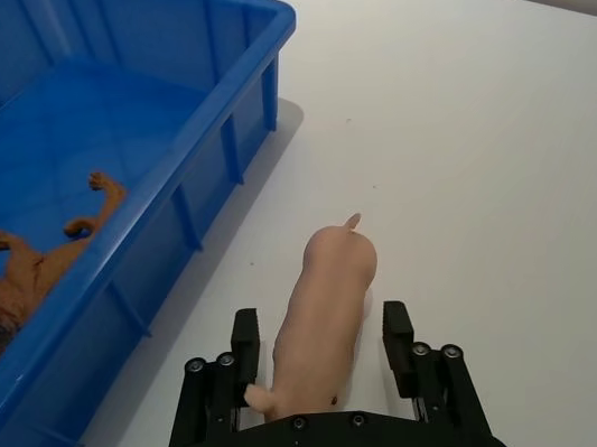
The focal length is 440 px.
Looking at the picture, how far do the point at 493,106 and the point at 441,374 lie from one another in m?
0.231

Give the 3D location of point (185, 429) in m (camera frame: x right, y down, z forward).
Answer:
(-0.032, 0.058, 0.127)

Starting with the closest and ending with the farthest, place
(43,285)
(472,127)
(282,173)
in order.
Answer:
1. (43,285)
2. (282,173)
3. (472,127)

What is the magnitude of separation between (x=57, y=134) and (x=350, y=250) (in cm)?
20.5

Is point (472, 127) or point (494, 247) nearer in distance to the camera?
point (494, 247)

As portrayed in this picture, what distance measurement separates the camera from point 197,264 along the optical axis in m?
0.232

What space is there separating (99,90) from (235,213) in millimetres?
137

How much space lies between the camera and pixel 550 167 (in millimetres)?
277

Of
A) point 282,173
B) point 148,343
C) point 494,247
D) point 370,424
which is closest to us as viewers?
point 370,424

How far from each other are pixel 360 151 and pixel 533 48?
19.3 centimetres

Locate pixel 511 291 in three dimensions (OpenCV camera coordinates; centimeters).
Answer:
(11.0, 3.5, 22.6)

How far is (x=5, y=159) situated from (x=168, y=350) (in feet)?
0.515

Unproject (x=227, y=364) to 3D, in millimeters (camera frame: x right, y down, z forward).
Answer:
(-23, 47, 148)

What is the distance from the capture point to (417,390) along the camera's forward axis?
0.467 ft

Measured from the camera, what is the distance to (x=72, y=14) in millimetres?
286

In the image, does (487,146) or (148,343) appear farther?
(487,146)

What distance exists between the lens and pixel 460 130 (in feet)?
0.969

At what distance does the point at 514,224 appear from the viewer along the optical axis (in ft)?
0.824

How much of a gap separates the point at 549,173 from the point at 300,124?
0.163 metres

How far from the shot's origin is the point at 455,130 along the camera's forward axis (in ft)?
0.968

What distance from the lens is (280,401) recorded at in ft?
0.496

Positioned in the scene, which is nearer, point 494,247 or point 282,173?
point 494,247

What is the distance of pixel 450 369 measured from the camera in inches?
5.61
